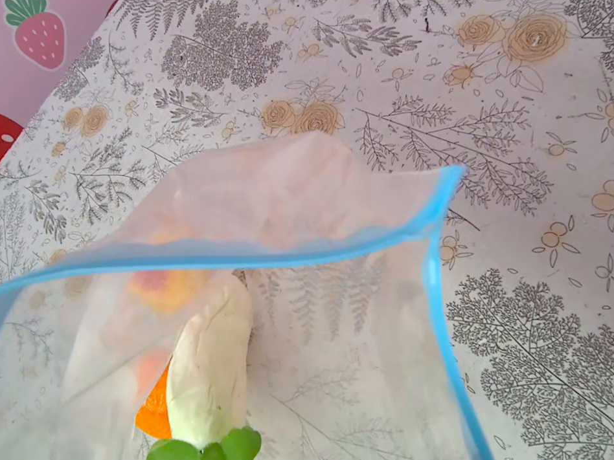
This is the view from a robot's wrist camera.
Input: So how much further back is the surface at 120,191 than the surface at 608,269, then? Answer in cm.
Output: About 18.2 centimeters.
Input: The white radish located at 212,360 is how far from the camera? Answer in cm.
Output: About 25.3 centimeters.
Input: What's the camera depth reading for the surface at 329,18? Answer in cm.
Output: About 41.4 centimeters.
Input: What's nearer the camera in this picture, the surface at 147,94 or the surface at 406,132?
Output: The surface at 406,132.
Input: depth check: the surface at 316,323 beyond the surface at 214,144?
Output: No.
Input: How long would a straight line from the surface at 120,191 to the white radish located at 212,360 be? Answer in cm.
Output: About 25.4 centimeters.
